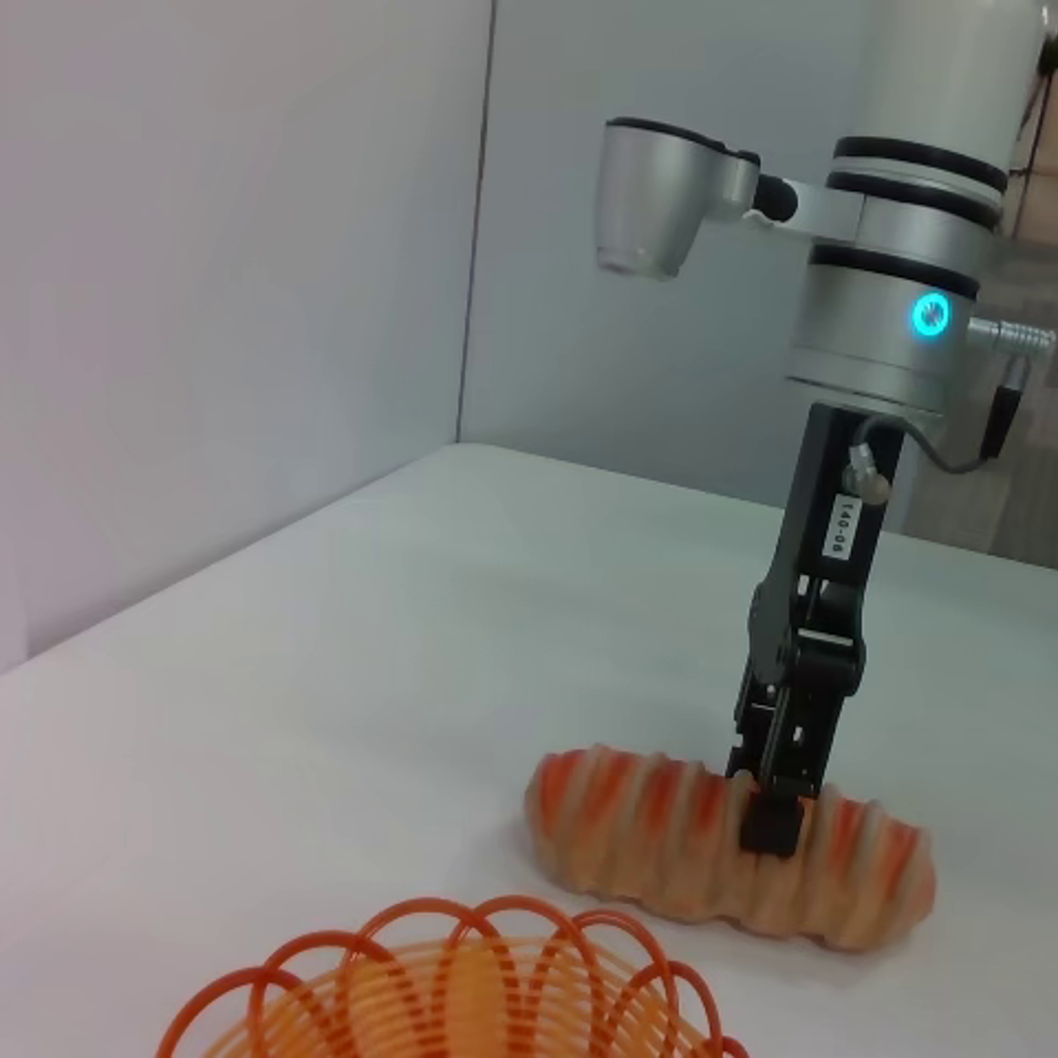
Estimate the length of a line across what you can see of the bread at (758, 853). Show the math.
Physical span ≈ 13.7 cm
Edge pixels: (527, 812), (935, 886)
Span in the image = √((935 − 527)² + (886 − 812)²) = 415 px
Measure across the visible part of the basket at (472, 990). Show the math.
Physical span ≈ 11.6 cm
Edge pixels: (223, 977), (699, 977)
Span in the image = 699 − 223 = 476 px
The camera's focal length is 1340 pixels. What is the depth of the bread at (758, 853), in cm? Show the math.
Distance from the camera = focal length × physical span / span in the image = 1340 × 13.7 / 415 = 44.2 cm
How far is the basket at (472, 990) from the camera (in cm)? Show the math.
Distance from the camera = focal length × physical span / span in the image = 1340 × 11.6 / 476 = 32.7 cm
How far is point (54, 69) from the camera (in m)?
0.49
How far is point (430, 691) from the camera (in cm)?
56.9
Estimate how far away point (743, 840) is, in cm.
43.1
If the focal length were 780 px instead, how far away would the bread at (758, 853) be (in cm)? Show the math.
Distance from the camera = focal length × physical span / span in the image = 780 × 13.7 / 415 = 25.7 cm
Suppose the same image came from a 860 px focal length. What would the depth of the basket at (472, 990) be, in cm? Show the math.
Distance from the camera = focal length × physical span / span in the image = 860 × 11.6 / 476 = 21.0 cm
